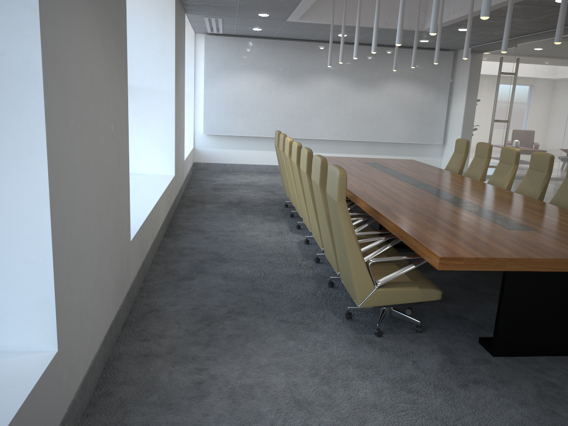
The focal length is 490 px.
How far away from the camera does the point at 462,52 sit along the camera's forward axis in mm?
13008

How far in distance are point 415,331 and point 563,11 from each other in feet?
11.5

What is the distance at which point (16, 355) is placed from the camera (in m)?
2.46

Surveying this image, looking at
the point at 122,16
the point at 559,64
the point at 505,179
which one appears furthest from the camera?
the point at 559,64

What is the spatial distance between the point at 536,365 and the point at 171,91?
6.48m

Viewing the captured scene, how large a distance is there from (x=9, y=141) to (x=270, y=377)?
2258mm

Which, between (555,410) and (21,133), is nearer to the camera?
(21,133)

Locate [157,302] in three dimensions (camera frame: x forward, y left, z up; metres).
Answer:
(4.66, 1.20, -0.84)

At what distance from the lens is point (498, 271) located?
19.9 feet

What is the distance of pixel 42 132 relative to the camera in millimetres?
2280

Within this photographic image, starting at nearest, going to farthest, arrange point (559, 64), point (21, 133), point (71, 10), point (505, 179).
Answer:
point (21, 133) < point (71, 10) < point (505, 179) < point (559, 64)

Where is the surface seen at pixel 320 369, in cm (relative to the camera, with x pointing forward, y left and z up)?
(363, -27, -115)

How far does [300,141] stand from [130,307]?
9.60 metres

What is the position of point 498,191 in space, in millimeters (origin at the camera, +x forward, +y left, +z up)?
(6551, -2855, 292)

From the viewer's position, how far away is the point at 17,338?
2.48m

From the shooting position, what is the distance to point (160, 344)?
3.87 metres

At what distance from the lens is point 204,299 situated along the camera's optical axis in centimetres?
477

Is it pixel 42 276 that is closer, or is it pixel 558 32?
pixel 42 276

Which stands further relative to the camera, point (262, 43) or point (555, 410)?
point (262, 43)

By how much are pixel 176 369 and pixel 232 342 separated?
0.57 m

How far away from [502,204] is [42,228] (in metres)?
4.85

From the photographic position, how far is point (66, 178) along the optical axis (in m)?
2.59

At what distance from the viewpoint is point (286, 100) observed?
12971 mm
